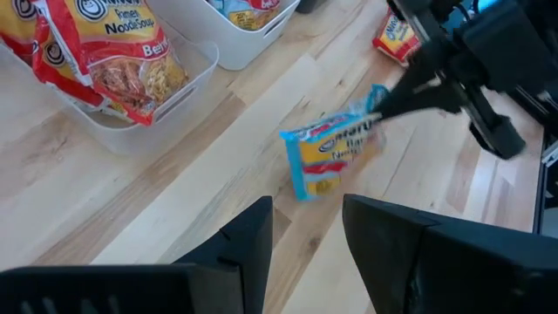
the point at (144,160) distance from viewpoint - 11.7 in.
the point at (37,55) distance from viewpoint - 7.8 in.
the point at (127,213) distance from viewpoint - 10.8 in.
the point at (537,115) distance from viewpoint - 24.9 in.
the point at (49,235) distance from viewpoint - 9.6 in.
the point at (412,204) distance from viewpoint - 16.2 in.
